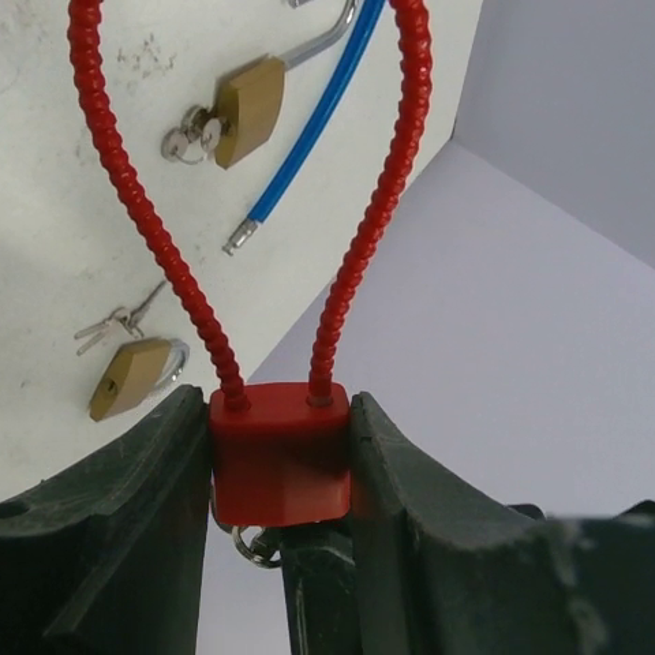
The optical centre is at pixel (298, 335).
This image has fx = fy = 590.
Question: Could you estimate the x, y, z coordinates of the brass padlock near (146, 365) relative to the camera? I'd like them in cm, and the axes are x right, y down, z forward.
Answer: (-11.5, 2.3, 45.0)

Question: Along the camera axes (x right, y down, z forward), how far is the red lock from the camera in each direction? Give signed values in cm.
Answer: (-0.4, 2.4, 13.0)

